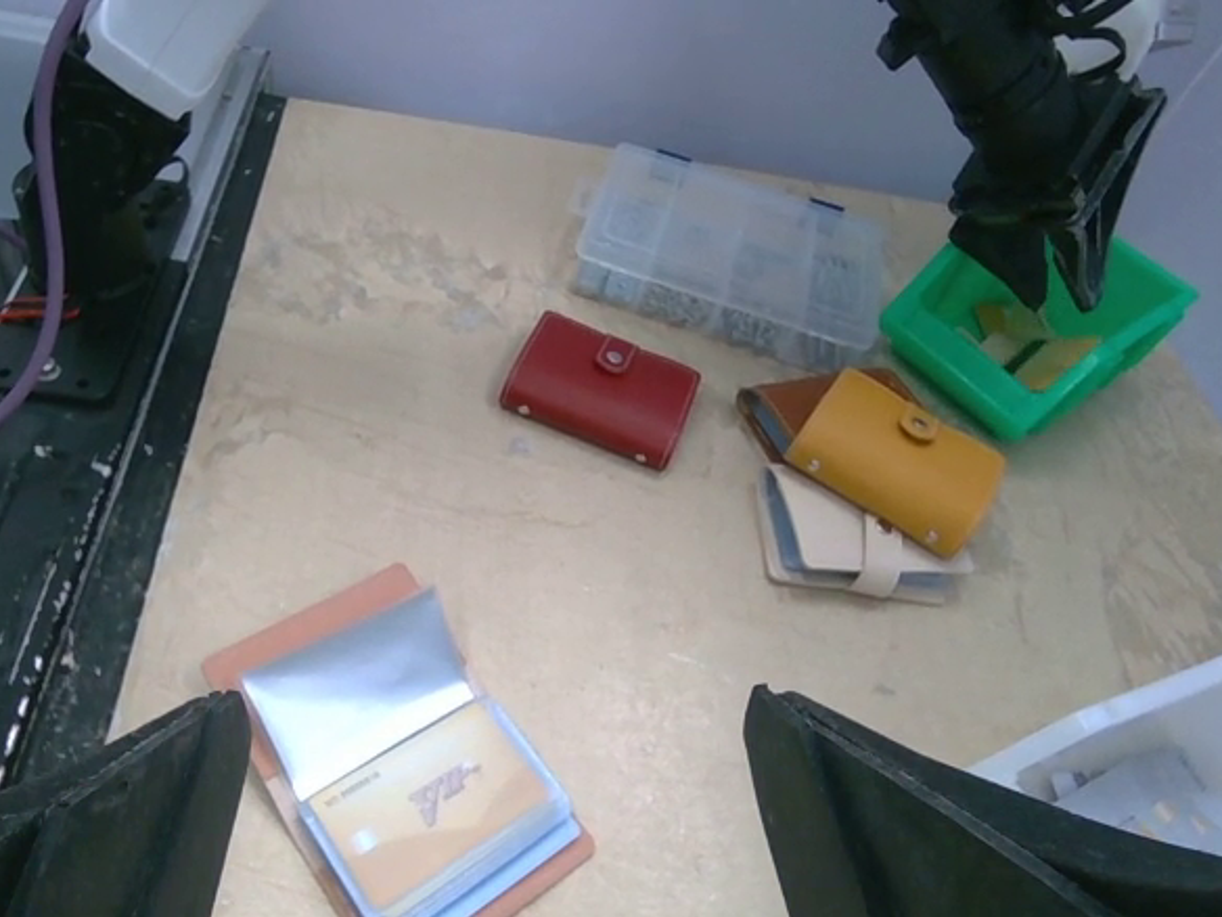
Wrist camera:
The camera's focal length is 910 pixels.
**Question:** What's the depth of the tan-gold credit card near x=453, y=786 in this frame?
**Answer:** 14.9 in.

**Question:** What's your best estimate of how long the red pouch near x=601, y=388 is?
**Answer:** 4.0 in.

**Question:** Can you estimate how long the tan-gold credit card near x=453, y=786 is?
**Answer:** 3.4 in.

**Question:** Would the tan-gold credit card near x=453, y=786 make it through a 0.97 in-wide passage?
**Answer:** No.

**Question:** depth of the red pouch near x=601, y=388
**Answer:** 20.9 in.

